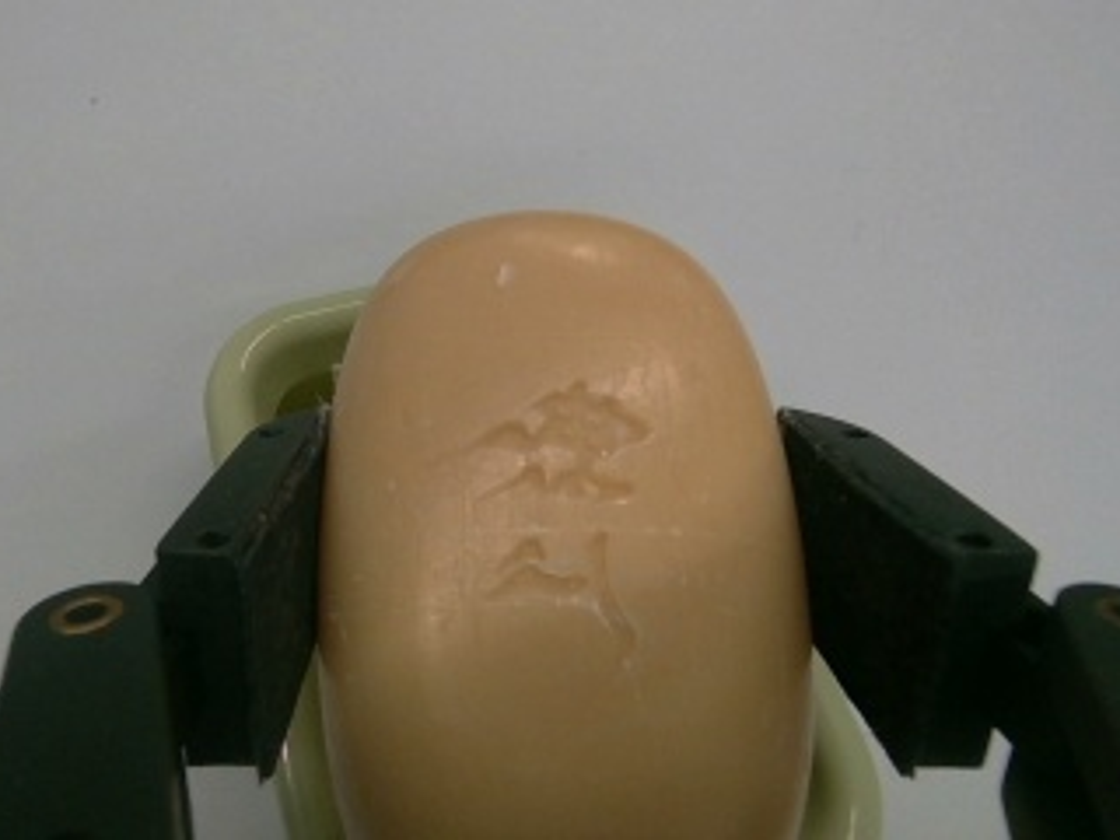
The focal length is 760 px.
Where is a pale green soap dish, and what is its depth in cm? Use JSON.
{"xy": [285, 351], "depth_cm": 14.0}
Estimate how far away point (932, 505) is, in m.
0.074
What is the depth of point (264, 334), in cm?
13.8
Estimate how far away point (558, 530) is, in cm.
7.8
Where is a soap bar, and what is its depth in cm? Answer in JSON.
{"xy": [561, 596], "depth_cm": 7.5}
